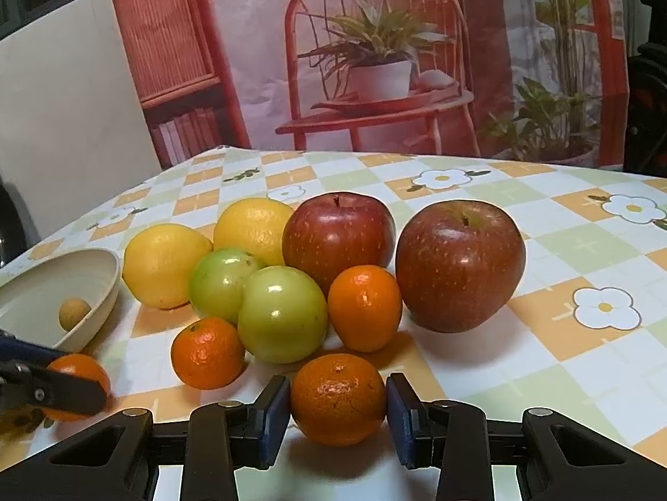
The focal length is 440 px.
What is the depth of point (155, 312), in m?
0.284
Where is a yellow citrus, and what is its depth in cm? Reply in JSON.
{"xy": [252, 225], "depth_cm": 26.3}
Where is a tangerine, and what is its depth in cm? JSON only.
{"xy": [336, 391], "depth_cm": 13.4}
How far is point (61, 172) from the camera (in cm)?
113.3
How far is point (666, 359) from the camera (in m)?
0.160
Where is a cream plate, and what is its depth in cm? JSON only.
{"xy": [23, 307], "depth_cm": 32.2}
